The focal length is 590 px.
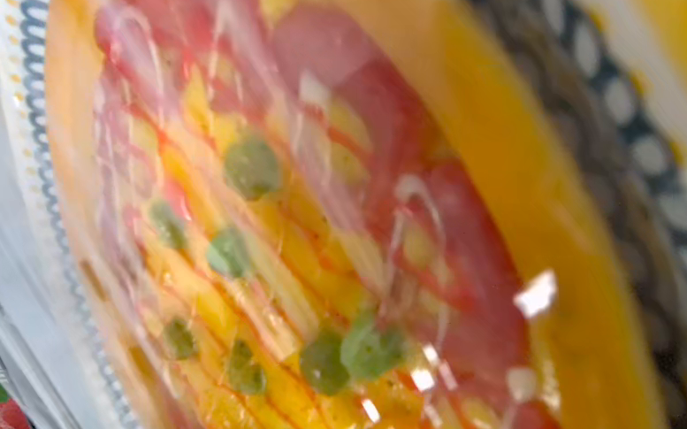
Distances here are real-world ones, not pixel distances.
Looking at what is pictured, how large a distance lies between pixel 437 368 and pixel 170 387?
0.332 feet

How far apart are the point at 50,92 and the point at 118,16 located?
0.049 meters

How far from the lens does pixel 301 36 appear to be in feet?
0.278

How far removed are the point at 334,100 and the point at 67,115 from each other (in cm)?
9.7

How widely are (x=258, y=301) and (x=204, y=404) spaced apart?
0.047 m

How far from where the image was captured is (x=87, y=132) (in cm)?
15.1

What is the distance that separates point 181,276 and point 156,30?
5.4 centimetres

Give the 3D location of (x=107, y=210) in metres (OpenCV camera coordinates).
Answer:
(-0.061, 0.000, 0.159)

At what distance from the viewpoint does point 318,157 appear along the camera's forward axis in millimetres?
93

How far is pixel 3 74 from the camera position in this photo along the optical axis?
0.176 metres

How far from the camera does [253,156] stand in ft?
0.342

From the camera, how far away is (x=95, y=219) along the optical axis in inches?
6.58

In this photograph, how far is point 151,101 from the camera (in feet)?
0.402

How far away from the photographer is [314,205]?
98 millimetres

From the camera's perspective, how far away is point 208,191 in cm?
12.1

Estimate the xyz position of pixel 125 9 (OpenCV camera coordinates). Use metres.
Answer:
(-0.040, -0.035, 0.116)

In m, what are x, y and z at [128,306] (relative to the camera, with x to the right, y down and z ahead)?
(-0.060, 0.025, 0.171)
